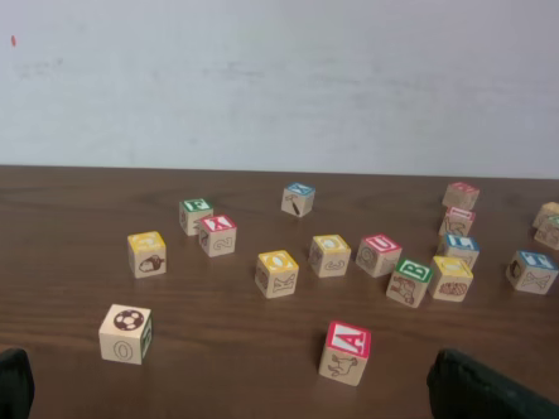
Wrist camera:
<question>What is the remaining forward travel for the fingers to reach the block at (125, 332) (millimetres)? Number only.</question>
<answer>154</answer>
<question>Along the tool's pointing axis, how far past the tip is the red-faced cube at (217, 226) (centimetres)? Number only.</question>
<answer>30.8</answer>
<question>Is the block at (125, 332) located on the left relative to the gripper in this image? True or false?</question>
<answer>True</answer>
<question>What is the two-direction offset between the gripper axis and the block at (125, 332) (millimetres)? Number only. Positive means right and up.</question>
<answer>-71, -119</answer>
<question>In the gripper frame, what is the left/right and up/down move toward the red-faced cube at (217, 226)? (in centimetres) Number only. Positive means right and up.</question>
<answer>-1.0, -11.2</answer>
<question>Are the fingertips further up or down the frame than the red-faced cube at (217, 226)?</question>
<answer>Down</answer>
